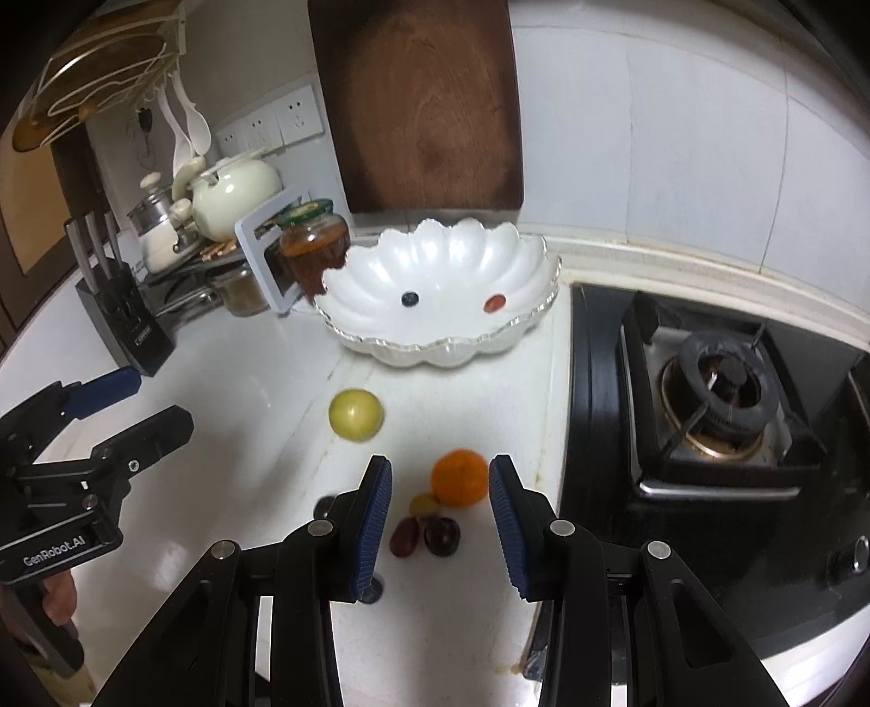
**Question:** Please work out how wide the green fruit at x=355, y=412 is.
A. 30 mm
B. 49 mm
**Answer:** B

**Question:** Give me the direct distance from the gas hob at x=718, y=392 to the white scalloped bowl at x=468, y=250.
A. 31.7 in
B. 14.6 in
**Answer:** B

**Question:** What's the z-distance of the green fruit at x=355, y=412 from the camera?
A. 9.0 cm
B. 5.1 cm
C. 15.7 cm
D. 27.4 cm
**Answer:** D

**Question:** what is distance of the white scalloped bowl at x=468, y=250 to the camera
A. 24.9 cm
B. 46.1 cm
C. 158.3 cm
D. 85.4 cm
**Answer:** B

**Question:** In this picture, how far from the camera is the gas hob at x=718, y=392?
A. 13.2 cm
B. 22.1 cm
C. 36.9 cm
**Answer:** B

